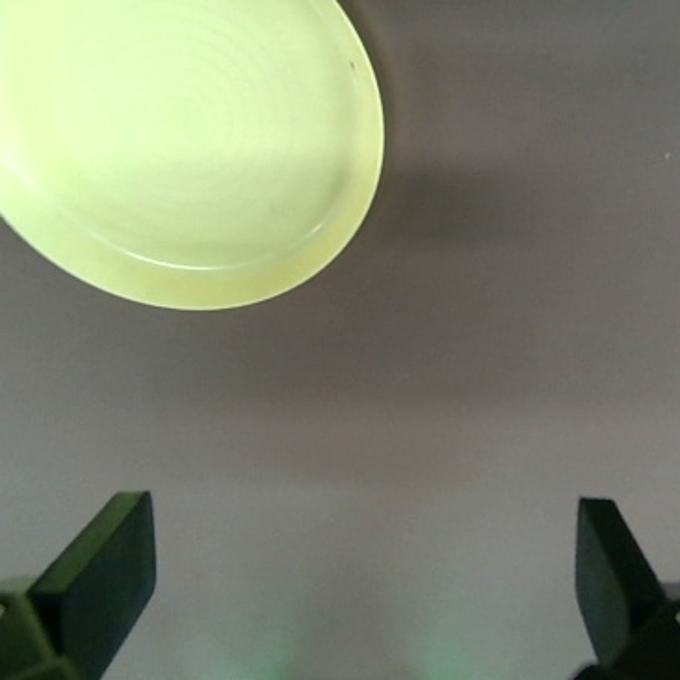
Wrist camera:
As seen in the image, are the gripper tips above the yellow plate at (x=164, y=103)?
No.
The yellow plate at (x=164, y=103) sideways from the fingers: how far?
10.0 centimeters to the left, approximately.
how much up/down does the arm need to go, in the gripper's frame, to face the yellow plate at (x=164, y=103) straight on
Looks like 10.6 centimeters up.
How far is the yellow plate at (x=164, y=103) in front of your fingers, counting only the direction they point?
About 16.8 centimeters along the axis.
